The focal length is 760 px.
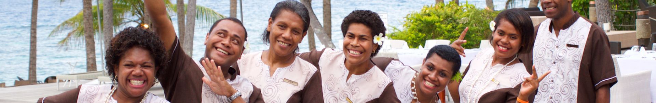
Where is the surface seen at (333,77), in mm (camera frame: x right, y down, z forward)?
(29, 132, 3865)

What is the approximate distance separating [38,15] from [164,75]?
7757cm

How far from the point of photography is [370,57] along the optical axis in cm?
392

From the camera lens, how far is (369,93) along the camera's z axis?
377 cm

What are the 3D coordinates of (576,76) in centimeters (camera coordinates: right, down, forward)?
(124, 13, 381)

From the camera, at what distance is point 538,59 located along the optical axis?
3.95 m

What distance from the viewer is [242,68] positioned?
149 inches

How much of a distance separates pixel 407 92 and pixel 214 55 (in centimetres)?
102

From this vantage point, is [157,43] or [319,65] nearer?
[157,43]

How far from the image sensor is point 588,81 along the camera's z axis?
12.5ft

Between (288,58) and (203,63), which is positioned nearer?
(203,63)

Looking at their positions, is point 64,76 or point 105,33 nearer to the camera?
point 64,76

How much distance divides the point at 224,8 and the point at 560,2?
7350 centimetres

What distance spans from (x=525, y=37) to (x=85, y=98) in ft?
6.58

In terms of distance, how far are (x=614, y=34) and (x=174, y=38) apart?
13.1 m

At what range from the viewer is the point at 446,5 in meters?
15.5

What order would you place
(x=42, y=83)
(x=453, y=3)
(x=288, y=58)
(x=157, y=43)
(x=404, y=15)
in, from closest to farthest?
(x=157, y=43)
(x=288, y=58)
(x=453, y=3)
(x=42, y=83)
(x=404, y=15)

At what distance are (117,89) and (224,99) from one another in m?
0.49

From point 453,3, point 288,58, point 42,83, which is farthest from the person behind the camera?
point 42,83

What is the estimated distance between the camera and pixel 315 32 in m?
15.1

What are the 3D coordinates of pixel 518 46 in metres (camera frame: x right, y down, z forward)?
(0.90, -0.03, 3.62)

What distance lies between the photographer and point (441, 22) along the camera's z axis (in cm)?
1479
